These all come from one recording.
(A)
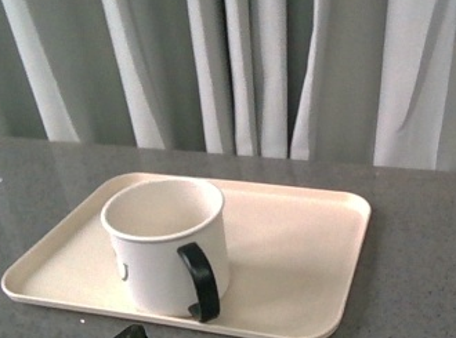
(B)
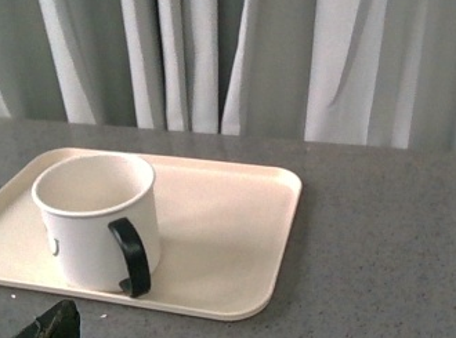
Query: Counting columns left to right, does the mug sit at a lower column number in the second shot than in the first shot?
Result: yes
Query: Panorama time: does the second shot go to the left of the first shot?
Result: no
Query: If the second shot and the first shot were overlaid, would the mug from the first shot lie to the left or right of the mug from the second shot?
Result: right
